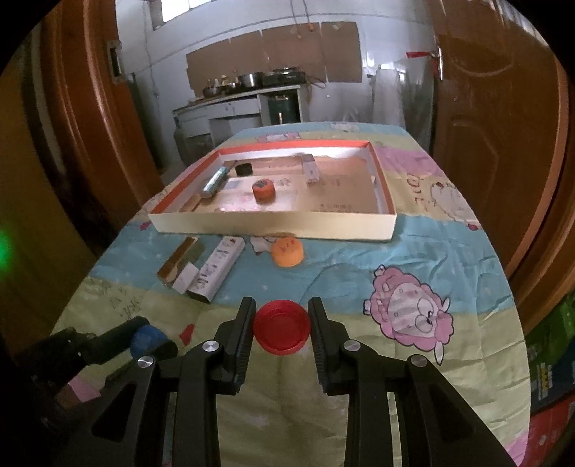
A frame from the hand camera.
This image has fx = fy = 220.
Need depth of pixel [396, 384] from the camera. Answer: about 6.4 cm
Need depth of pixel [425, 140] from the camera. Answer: about 109.3 cm
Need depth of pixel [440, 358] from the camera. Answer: about 11.6 cm
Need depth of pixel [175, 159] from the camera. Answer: about 252.9 cm
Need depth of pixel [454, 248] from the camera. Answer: about 18.6 cm
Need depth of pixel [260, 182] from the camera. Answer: about 30.0 cm
